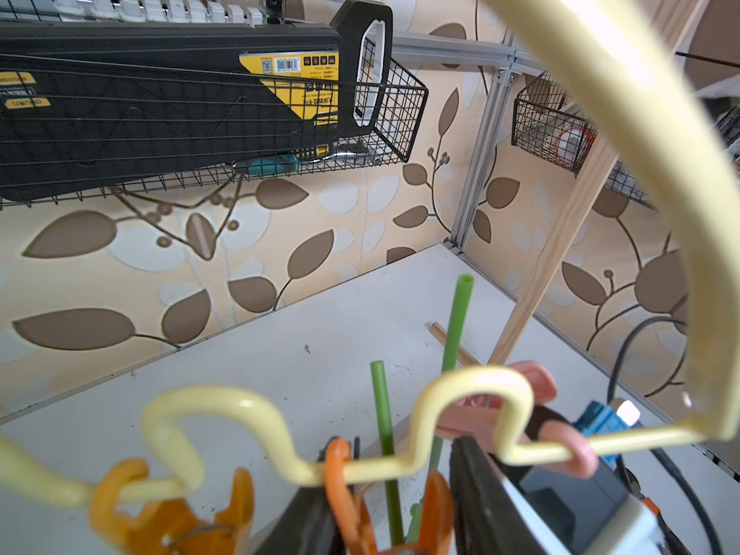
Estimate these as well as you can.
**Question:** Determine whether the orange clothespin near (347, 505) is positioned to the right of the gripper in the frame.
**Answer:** no

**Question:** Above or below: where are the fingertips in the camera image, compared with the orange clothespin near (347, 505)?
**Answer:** above

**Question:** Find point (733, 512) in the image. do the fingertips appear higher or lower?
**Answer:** higher

